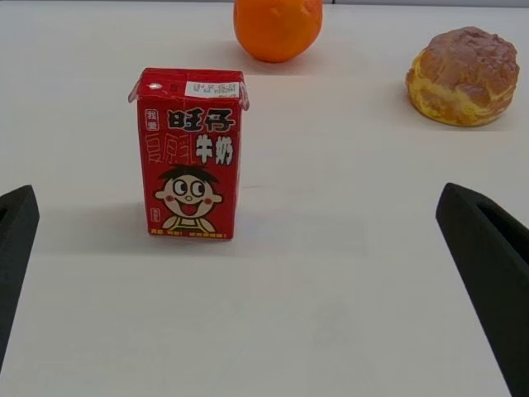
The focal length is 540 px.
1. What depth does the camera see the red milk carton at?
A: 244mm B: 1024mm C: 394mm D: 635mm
A
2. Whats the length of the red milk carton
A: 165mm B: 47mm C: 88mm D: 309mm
C
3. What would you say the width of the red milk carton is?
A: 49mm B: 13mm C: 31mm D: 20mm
A
